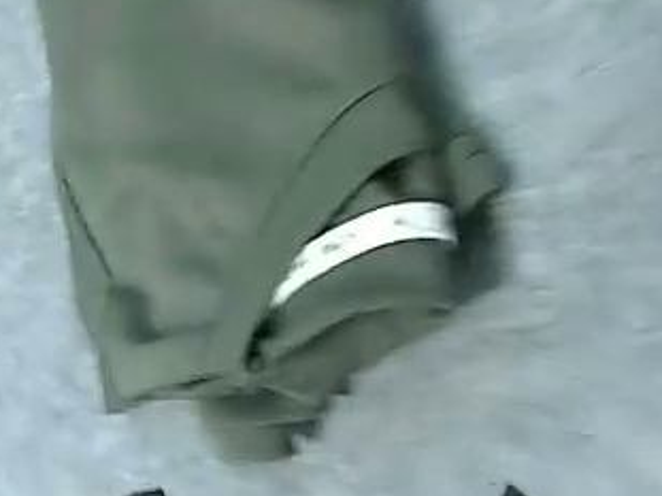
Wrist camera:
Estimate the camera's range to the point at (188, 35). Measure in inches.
11.2 in
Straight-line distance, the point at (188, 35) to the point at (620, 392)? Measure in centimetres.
15.3 cm
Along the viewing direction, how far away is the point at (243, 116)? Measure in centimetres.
27.0 cm
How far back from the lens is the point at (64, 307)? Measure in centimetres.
35.1 cm
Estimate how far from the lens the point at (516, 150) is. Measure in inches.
10.0 in
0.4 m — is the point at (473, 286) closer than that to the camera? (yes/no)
yes
